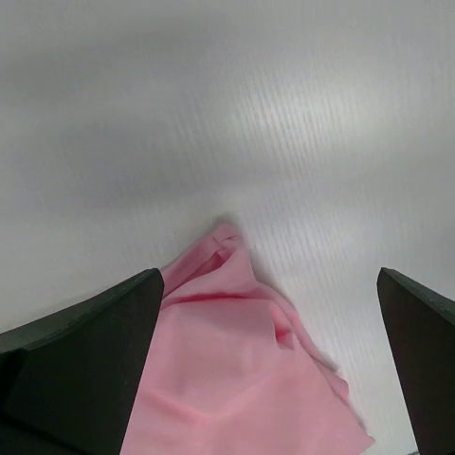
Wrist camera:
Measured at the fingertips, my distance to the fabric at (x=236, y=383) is 14 cm.
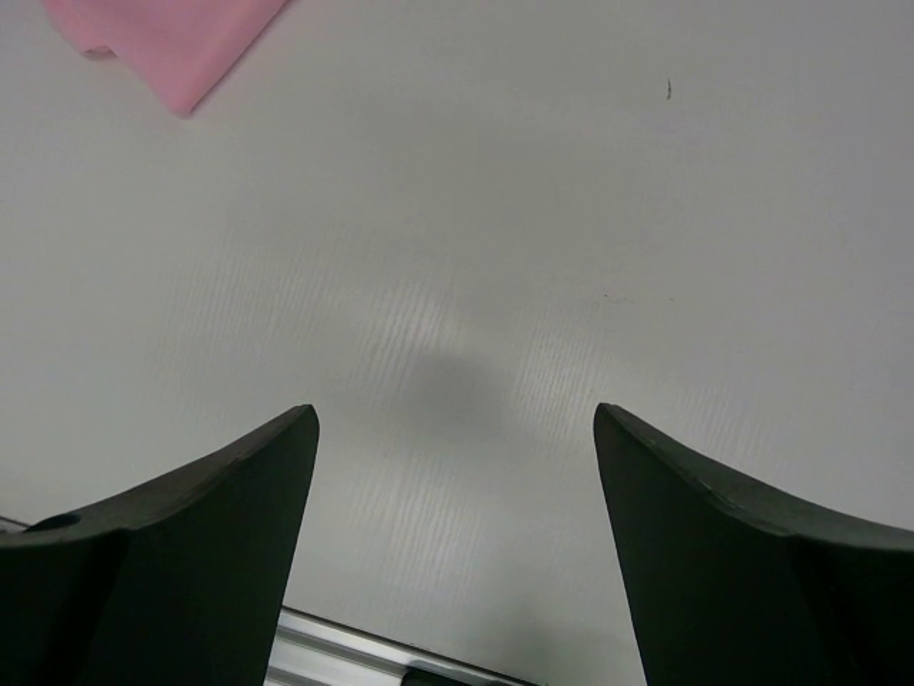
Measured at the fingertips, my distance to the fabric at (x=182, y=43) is 37 cm.
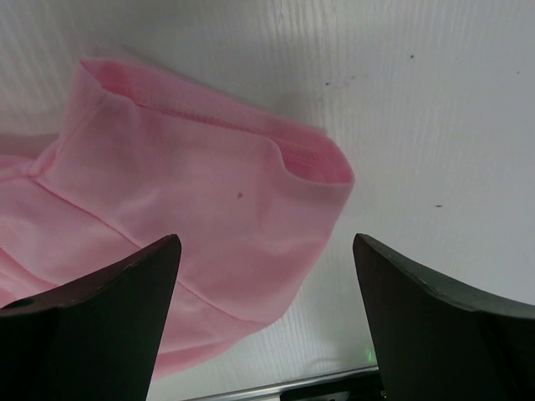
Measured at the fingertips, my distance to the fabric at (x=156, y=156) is 7 cm.
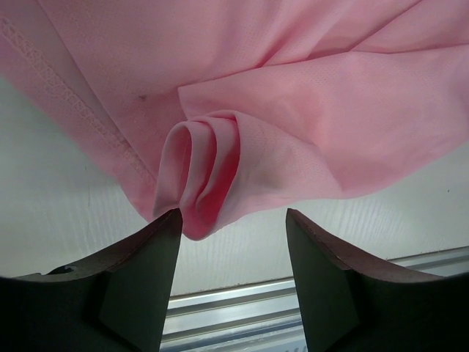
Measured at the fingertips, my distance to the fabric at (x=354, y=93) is 10 cm.
